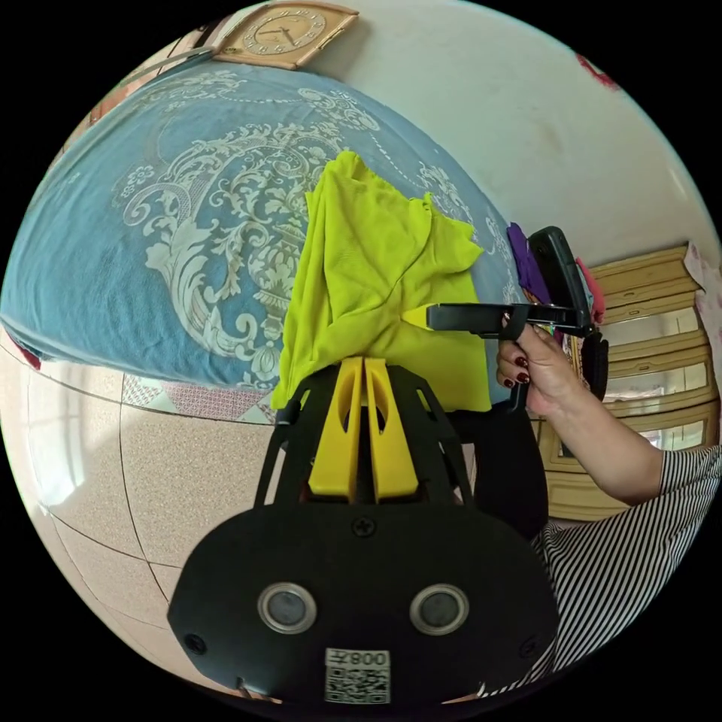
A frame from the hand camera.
Taking the spot at pixel (205, 338) as the reference, the spot at pixel (391, 248) is farther away by 13 centimetres.
The spot at pixel (391, 248) and the spot at pixel (505, 241) are 149 centimetres apart.
The camera sees the spot at pixel (405, 281) at a depth of 38 centimetres.
Taking depth into account, the spot at pixel (247, 299) and the spot at pixel (205, 338) are 8 centimetres apart.
The camera sees the spot at pixel (506, 203) at a depth of 121 centimetres.
From the viewpoint of this photo, the spot at pixel (505, 241) is 120 centimetres away.
Between the spot at pixel (247, 299) and the spot at pixel (213, 491), the greater distance from the camera belongs to the spot at pixel (213, 491).
distance from the spot at pixel (506, 203) to the spot at pixel (405, 281) is roughly 187 centimetres
